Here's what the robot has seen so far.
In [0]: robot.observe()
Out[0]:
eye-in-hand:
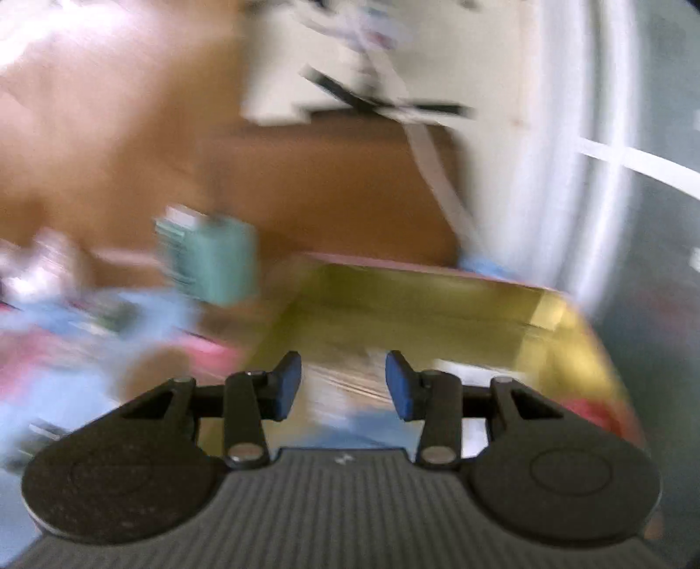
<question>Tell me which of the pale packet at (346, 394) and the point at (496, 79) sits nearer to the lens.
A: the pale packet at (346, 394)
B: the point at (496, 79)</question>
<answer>A</answer>
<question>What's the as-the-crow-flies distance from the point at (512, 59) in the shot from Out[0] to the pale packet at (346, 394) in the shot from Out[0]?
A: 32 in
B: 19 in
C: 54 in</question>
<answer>B</answer>
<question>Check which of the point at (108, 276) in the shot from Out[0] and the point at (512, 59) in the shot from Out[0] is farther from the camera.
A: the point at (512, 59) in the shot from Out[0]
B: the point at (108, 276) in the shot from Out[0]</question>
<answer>B</answer>
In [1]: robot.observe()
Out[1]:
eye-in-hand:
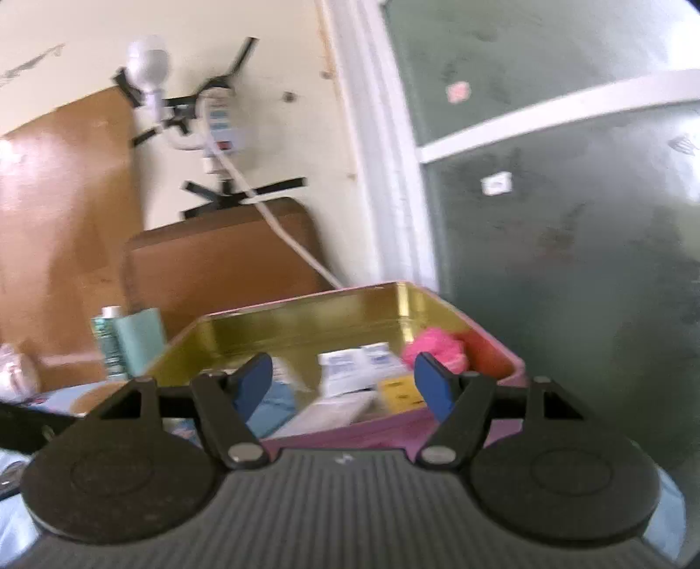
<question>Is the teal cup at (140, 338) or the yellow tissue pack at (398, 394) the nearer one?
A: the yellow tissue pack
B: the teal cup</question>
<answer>A</answer>
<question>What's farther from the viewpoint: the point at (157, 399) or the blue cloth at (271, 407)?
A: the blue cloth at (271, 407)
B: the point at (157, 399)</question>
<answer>A</answer>
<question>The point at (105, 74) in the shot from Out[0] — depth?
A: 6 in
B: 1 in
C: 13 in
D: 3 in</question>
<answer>C</answer>
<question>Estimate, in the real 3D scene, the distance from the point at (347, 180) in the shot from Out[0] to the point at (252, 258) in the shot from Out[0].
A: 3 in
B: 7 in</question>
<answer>B</answer>
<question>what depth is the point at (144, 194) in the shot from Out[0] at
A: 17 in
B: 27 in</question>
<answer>A</answer>
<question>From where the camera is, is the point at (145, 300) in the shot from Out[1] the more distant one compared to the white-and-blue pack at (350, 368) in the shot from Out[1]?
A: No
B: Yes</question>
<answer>B</answer>
